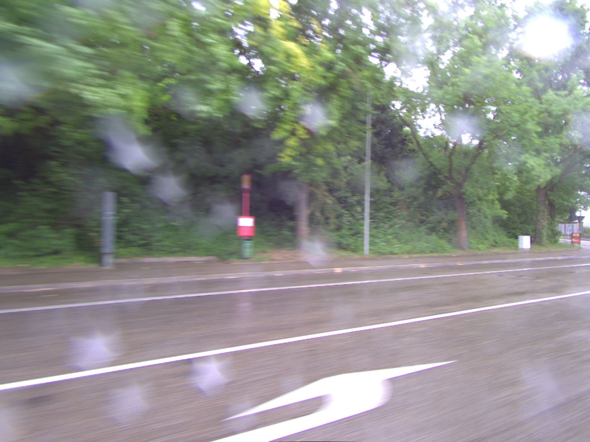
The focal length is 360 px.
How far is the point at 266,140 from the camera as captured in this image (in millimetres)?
17926

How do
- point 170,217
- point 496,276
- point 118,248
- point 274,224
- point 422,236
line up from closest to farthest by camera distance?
point 496,276 → point 118,248 → point 170,217 → point 274,224 → point 422,236

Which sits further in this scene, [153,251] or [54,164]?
[54,164]

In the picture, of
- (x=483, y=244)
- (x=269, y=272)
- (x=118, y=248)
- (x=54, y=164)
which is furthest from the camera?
(x=483, y=244)

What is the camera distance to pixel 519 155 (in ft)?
48.1

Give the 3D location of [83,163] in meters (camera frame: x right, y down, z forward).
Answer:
(-8.15, -2.13, 14.57)

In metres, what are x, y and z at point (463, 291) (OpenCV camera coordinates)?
(3.81, 1.53, 8.00)

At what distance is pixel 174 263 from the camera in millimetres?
12972

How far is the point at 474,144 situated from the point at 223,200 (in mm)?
16119

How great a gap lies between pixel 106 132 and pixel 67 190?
287 cm

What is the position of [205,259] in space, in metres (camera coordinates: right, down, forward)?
(-3.53, 1.45, 14.62)

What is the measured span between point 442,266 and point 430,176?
1461 centimetres

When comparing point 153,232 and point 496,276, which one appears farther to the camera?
point 153,232

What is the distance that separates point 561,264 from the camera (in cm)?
1354

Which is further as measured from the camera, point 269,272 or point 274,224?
point 274,224

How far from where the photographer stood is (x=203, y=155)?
58.5ft

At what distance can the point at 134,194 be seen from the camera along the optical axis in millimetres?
15595

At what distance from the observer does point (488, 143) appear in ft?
62.3

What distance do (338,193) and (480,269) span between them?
36.1 feet

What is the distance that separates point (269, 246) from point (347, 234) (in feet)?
16.6

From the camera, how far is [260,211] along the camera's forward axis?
19291mm

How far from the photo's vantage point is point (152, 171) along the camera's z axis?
56.6ft

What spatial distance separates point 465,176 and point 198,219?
14.6 metres
